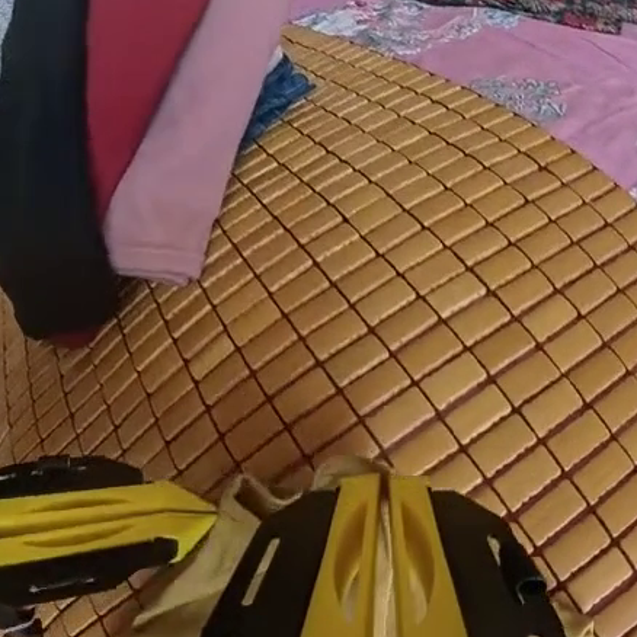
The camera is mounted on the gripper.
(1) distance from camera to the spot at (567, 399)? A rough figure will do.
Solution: 18 centimetres
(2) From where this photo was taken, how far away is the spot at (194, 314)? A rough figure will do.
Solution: 28 centimetres
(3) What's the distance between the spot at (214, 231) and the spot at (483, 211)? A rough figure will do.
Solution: 19 centimetres
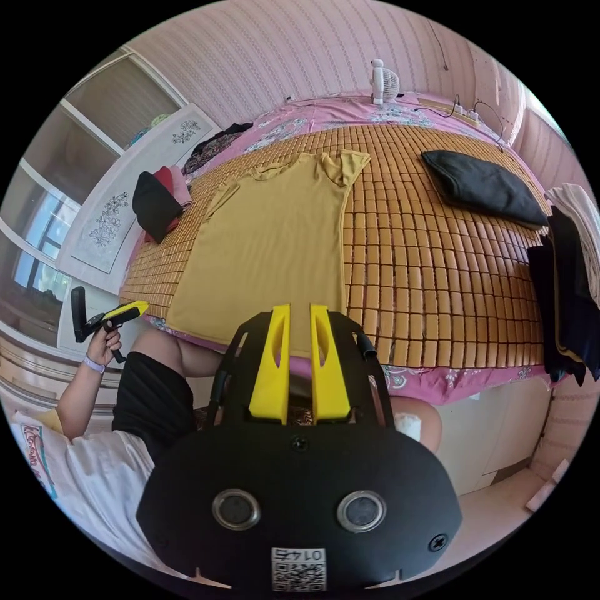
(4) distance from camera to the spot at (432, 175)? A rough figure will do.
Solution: 25 centimetres
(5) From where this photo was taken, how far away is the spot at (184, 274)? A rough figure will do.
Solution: 41 centimetres
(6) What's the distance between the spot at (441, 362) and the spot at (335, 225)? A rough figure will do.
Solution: 27 centimetres
